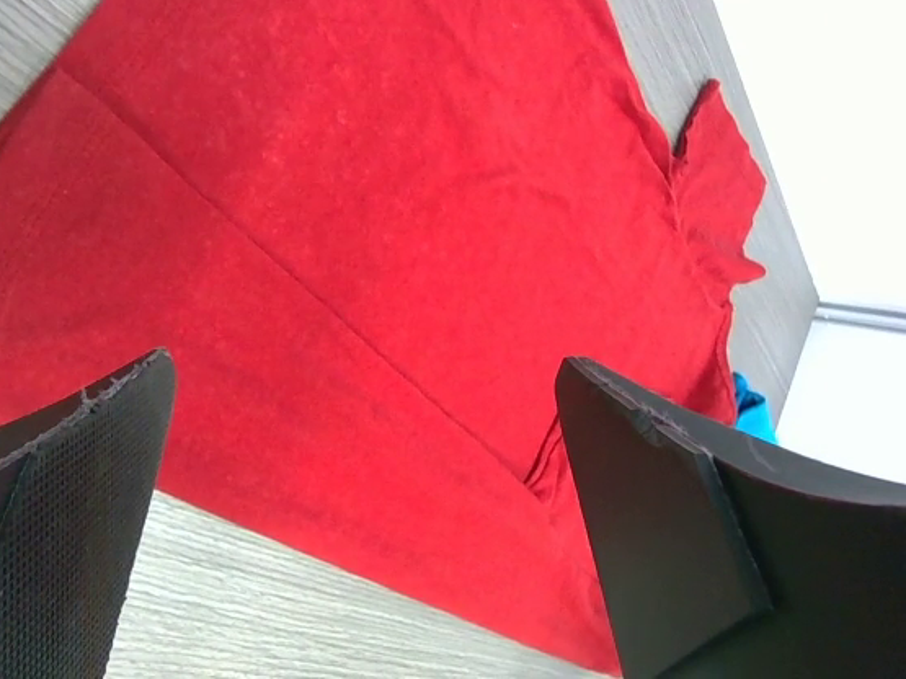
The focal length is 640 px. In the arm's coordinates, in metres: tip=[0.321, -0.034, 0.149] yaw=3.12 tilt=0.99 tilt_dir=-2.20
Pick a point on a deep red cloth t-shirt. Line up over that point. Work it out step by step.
Deep red cloth t-shirt: pixel (400, 141)
Going straight down, the gripper lands at: (144, 306)
Error right in the image ≈ 0.131 m
Error up in the image ≈ 0.073 m
Image right, in the arm's axes = (cos(yaw), sin(yaw)) = (cos(3.12), sin(3.12)) = (-1.000, 0.022)
Image up, in the arm's axes = (-sin(yaw), cos(yaw)) = (-0.022, -1.000)
Move = error right × image right + error up × image up = 0.131 × (-1.000, 0.022) + 0.073 × (-0.022, -1.000) = (-0.133, -0.070) m
Goal = tip + move = (0.321, -0.034) + (-0.133, -0.070) = (0.188, -0.104) m
Distance to move = √((-0.133)² + (-0.070)²) = 0.150 m
Lined up before moving (within 0.02 m)? 0.150 ≥ 0.02, so no
